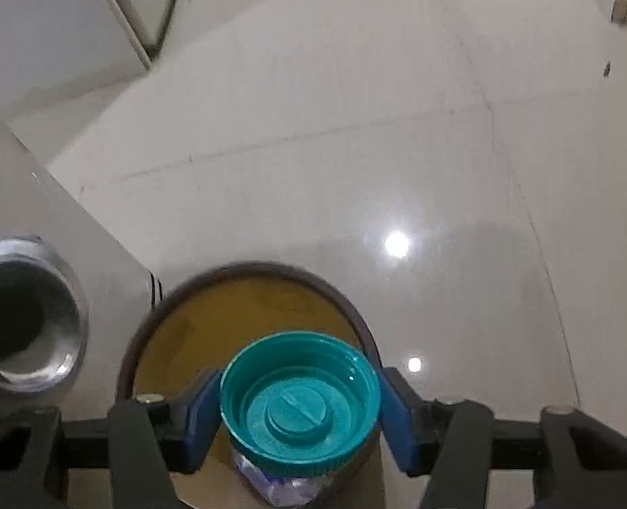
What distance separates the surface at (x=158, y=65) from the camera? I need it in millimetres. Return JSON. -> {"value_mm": 1069}
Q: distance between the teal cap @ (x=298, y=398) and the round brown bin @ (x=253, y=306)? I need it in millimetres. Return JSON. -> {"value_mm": 397}
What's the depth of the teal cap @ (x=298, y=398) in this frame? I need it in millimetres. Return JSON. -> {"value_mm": 135}
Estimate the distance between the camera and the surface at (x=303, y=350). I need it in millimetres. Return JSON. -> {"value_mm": 145}
